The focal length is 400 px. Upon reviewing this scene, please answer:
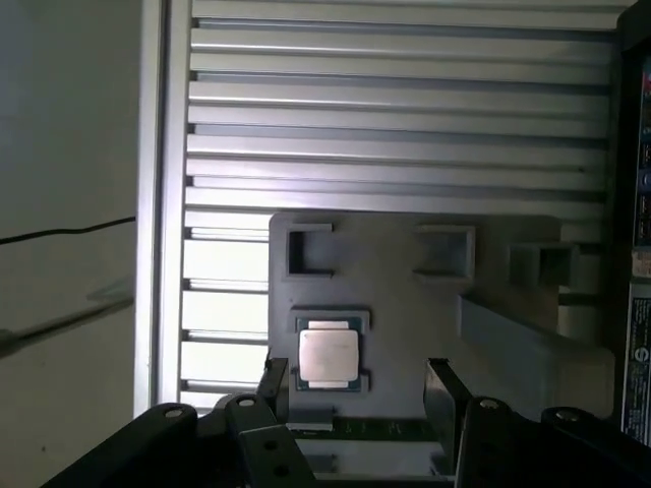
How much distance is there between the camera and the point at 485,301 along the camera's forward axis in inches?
11.76

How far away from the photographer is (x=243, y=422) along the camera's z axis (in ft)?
0.328

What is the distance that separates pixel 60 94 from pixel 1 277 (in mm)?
561

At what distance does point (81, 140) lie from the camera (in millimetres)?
1154

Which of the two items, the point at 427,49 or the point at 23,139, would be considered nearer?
the point at 427,49

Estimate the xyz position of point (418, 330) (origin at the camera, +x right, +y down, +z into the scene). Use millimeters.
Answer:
(69, 61, 301)

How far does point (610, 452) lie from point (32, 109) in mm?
1474

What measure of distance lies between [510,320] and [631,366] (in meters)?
0.148

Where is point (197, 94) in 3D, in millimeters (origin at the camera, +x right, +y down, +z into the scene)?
(-98, -118, 303)

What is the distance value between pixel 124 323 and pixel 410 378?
1.096 metres

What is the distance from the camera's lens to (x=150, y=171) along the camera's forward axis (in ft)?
1.000

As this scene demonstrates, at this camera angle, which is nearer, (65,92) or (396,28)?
(396,28)

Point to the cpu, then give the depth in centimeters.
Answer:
(328,357), 28.8 centimeters

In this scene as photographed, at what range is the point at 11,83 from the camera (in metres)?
1.150

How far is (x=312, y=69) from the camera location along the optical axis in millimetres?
301

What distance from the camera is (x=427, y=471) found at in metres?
0.303

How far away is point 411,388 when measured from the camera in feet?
0.995
